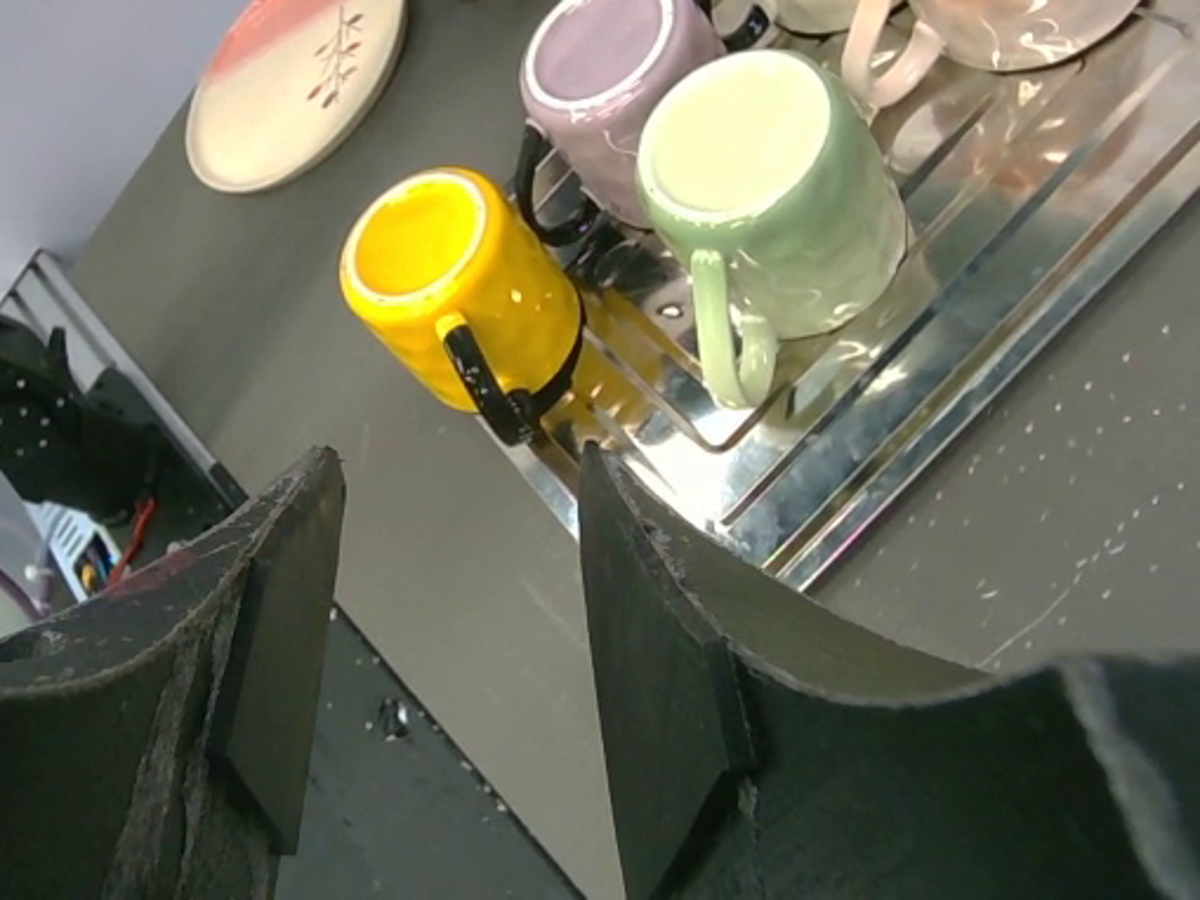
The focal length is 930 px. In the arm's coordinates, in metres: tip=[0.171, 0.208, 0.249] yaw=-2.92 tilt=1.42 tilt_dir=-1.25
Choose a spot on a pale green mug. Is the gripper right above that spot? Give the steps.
Pale green mug: at (769, 192)
Going straight down, the gripper lands at: (833, 682)
Error right in the image ≈ 0.027 m, ignoring height (the point only appears left of the landing spot because of the viewpoint)
Error up in the image ≈ 0.145 m
Image right, in the arm's axes = (cos(yaw), sin(yaw)) = (cos(-2.92), sin(-2.92)) = (-0.976, -0.220)
Image up, in the arm's axes = (-sin(yaw), cos(yaw)) = (0.220, -0.976)
Move = error right · image right + error up · image up = 0.027 · (-0.976, -0.220) + 0.145 · (0.220, -0.976) = (0.006, -0.147) m
New position = tip + move = (0.171, 0.208) + (0.006, -0.147) = (0.177, 0.061) m
Length of the move = √(0.006² + (-0.147)²) = 0.147 m
Lined up (within 0.02 m)? 0.147 ≥ 0.02, so no
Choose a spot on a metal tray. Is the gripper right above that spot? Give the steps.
Metal tray: at (1040, 175)
Going straight down, the gripper lands at: (833, 682)
Error right in the image ≈ 0.112 m
Error up in the image ≈ 0.176 m
Image right, in the arm's axes = (cos(yaw), sin(yaw)) = (cos(-2.92), sin(-2.92)) = (-0.976, -0.220)
Image up, in the arm's axes = (-sin(yaw), cos(yaw)) = (0.220, -0.976)
Move = error right · image right + error up · image up = 0.112 · (-0.976, -0.220) + 0.176 · (0.220, -0.976) = (-0.071, -0.196) m
New position = tip + move = (0.171, 0.208) + (-0.071, -0.196) = (0.100, 0.012) m
Length of the move = √((-0.071)² + (-0.196)²) = 0.208 m
Lined up (within 0.02 m)? 0.208 ≥ 0.02, so no
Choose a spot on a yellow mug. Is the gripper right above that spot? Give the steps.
Yellow mug: at (449, 276)
Going straight down, the gripper lands at: (833, 682)
Error right in the image ≈ -0.103 m
Error up in the image ≈ 0.154 m
Image right, in the arm's axes = (cos(yaw), sin(yaw)) = (cos(-2.92), sin(-2.92)) = (-0.976, -0.220)
Image up, in the arm's axes = (-sin(yaw), cos(yaw)) = (0.220, -0.976)
Move = error right · image right + error up · image up = -0.103 · (-0.976, -0.220) + 0.154 · (0.220, -0.976) = (0.134, -0.128) m
New position = tip + move = (0.171, 0.208) + (0.134, -0.128) = (0.305, 0.080) m
Length of the move = √(0.134² + (-0.128)²) = 0.185 m
Lined up (within 0.02 m)? 0.185 ≥ 0.02, so no
